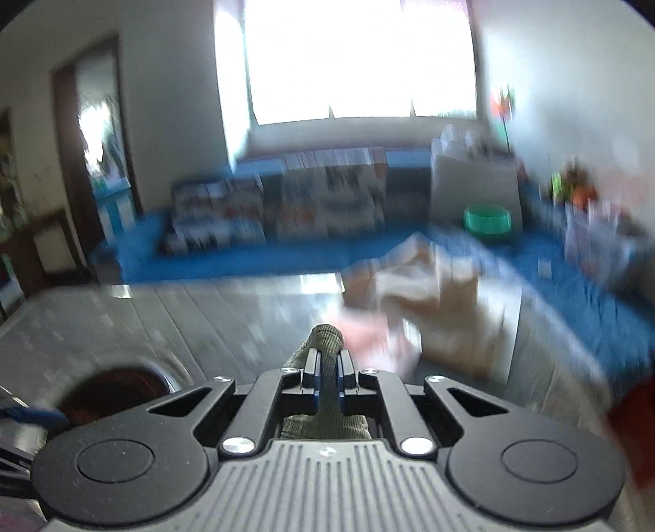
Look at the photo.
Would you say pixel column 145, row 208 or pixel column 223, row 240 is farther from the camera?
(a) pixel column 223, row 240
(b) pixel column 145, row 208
b
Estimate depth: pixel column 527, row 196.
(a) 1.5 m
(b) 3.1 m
a
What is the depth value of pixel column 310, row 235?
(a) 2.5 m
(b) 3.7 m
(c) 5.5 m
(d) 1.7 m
d
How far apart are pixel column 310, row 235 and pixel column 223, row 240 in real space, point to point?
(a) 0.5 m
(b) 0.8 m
a
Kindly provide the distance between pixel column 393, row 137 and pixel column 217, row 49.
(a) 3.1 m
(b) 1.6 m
b
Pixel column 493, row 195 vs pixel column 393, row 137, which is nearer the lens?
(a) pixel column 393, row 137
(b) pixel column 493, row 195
b
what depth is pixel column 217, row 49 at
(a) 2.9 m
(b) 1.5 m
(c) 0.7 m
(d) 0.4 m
b
